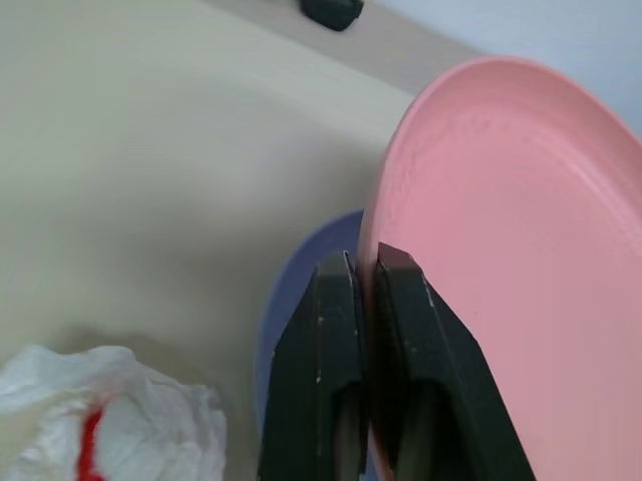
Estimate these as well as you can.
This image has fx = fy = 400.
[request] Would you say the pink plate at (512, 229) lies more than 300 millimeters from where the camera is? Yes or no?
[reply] No
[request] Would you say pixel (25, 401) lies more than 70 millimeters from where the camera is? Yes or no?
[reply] Yes
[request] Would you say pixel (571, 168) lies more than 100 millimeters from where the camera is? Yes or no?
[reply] Yes
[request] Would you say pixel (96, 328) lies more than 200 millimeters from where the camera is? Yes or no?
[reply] No
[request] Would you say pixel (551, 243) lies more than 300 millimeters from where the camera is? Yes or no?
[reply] No
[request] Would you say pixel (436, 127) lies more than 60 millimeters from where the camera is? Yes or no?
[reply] Yes
